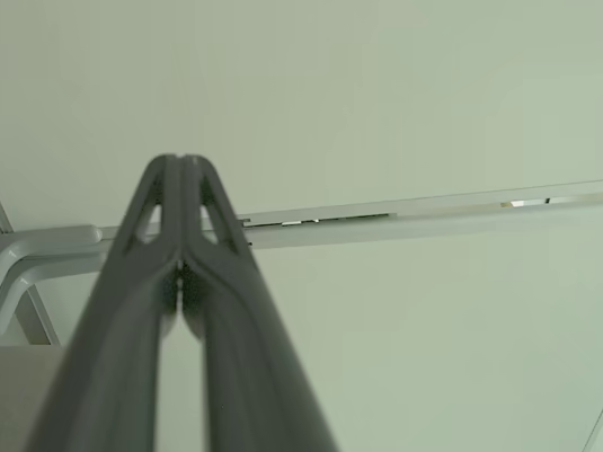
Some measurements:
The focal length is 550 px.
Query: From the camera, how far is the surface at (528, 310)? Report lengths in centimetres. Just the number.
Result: 116.8
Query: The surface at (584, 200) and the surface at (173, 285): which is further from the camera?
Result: surface at (584, 200)
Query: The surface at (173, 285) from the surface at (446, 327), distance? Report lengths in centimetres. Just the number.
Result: 114.9
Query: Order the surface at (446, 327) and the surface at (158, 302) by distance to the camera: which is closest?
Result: surface at (158, 302)
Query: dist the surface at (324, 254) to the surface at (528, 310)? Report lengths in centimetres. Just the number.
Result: 41.2
